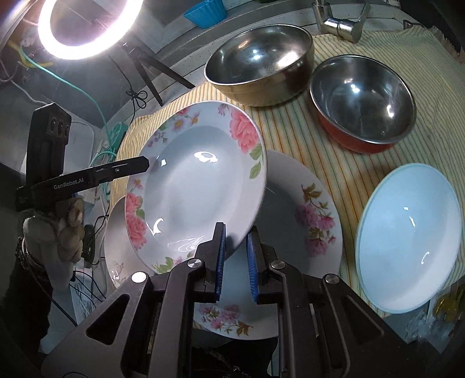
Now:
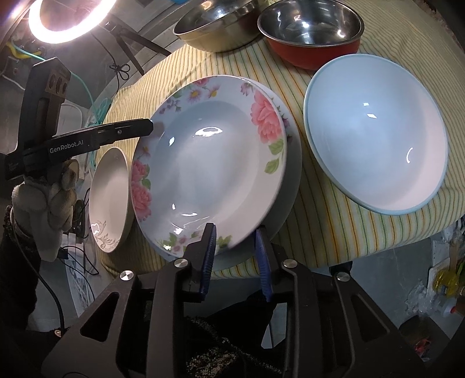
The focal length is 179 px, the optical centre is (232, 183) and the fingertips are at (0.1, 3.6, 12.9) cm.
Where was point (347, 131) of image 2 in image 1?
[382, 224]
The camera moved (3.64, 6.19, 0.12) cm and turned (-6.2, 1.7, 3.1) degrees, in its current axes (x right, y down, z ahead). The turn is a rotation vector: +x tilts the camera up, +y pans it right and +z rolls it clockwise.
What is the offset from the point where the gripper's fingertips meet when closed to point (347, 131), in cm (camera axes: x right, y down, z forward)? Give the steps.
Same point in image 1: (382, 224)
Lens distortion: too large to triangulate
Depth ≈ 12.0 cm
Right of the camera ≈ 9.4 cm
Down from the camera ≈ -4.3 cm
From the fingertips = (right, down, depth) − fingertips = (9.4, -4.3, 12.0) − (0.1, 3.6, 12.9) = (9.3, -7.9, -0.9) cm
Between the fingers? no
